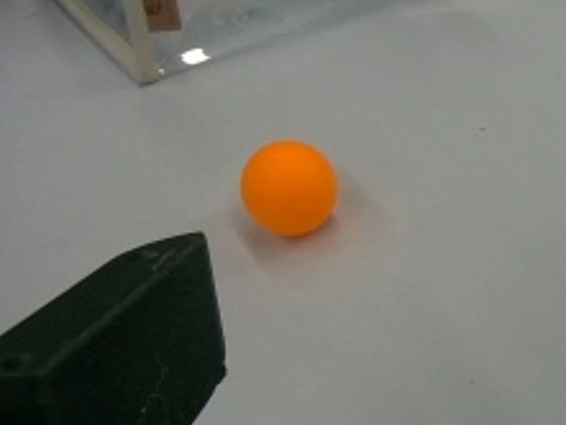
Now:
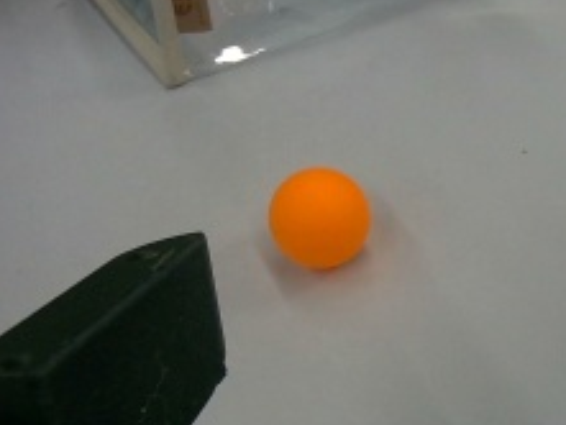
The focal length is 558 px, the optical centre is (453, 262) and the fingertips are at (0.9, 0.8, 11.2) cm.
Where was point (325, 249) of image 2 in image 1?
[295, 217]
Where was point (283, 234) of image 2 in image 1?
[255, 204]
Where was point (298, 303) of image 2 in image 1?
[272, 269]
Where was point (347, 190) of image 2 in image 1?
[314, 161]
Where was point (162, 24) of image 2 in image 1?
[134, 22]
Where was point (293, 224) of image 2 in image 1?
[264, 194]
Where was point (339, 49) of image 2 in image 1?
[305, 45]
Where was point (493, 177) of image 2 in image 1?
[454, 154]
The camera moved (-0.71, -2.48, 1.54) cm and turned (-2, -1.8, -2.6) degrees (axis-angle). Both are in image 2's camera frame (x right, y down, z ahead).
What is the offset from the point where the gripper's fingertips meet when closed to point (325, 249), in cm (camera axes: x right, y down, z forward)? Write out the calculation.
In image 1: (295, 217)
Lens distortion: small
Without the rotation = (295, 217) rotated by (2, 1.8, 2.6) degrees = (316, 191)
Shift in y = 191 - 249 = -58 px
Pixels from centre = 191 - 262 = -71 px
Depth = (focal length * move down - pixels from centre * move ahead) / shift = (558 * (-2.48) - (-71) * 1.54) / (-58) = (-1383.84 - (-109.34)) / (-58) = -1274.5 / (-58) = 22.0 cm
Right of the camera = (x - centre x) * depth / focal length = (325 - 453) * 22.0 / 558 = -5.0 cm
Down from the camera = (y - centre y) * depth / focal length = (249 - 262) * 22.0 / 558 = -0.5 cm
From the fingertips = (right, down, depth) - fingertips = (-5.0, -0.5, 22.0) - (0.9, 0.8, 11.2) = (-5.9, -1.3, 10.8) cm
Would the fingertips close on that exact spot? no
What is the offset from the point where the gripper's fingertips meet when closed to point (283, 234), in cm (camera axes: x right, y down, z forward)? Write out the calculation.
In image 1: (255, 204)
Lens distortion: small
Without the rotation = (255, 204) rotated by (2, 1.8, 2.6) degrees = (277, 176)
Shift in y = 176 - 234 = -58 px
Pixels from centre = 176 - 262 = -86 px
Depth = (focal length * move down - pixels from centre * move ahead) / shift = (558 * (-2.48) - (-86) * 1.54) / (-58) = (-1383.84 - (-132.44)) / (-58) = -1251.4 / (-58) = 21.6 cm
Right of the camera = (x - centre x) * depth / focal length = (283 - 453) * 21.6 / 558 = -6.6 cm
Down from the camera = (y - centre y) * depth / focal length = (234 - 262) * 21.6 / 558 = -1.1 cm
From the fingertips = (right, down, depth) - fingertips = (-6.6, -1.1, 21.6) - (0.9, 0.8, 11.2) = (-7.5, -1.9, 10.4) cm
Would the fingertips close on that exact spot? no
